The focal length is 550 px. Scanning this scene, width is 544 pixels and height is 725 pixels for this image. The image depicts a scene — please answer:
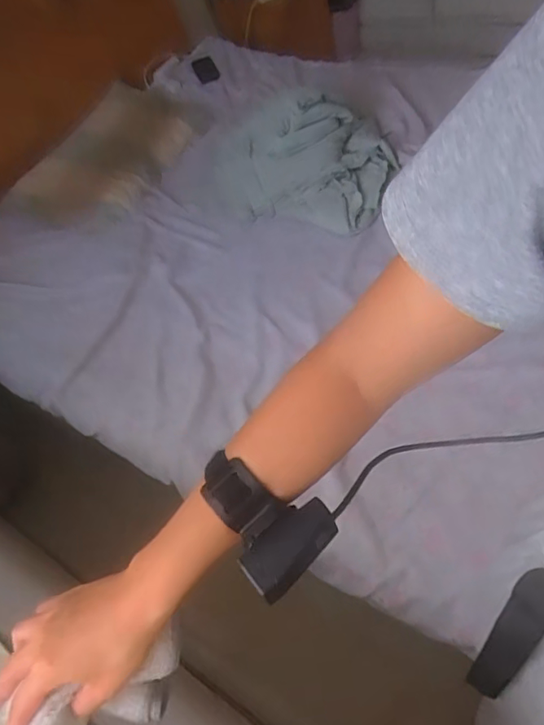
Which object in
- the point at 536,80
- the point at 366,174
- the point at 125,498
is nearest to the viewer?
the point at 536,80

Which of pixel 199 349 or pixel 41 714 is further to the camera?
pixel 199 349

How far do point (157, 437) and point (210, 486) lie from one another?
74.5 cm

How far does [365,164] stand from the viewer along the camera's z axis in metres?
1.492

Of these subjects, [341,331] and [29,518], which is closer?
[341,331]

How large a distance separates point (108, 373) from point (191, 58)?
5.348 feet

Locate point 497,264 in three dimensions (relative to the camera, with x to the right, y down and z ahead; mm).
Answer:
(94, -41, 229)

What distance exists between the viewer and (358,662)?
1.830 meters

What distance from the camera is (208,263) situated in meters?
1.443

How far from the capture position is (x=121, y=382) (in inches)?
46.51

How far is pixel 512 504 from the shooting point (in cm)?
85.4

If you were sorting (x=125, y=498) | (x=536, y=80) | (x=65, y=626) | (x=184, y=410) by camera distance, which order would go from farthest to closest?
(x=125, y=498)
(x=184, y=410)
(x=65, y=626)
(x=536, y=80)

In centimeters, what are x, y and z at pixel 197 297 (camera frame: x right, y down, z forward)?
(-18.4, -16.0, 135.5)

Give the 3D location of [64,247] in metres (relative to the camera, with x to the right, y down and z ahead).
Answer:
(-0.565, -0.314, 1.495)

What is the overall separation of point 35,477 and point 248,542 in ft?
4.410

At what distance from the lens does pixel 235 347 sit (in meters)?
1.210

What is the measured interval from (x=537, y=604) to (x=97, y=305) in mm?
1234

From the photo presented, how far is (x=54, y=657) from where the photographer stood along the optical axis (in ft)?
1.188

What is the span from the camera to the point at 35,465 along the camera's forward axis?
5.014ft

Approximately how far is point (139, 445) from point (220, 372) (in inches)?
8.90

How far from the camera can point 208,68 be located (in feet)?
7.120

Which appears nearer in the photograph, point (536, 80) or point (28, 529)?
point (536, 80)

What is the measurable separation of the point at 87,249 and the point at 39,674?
1.294 m
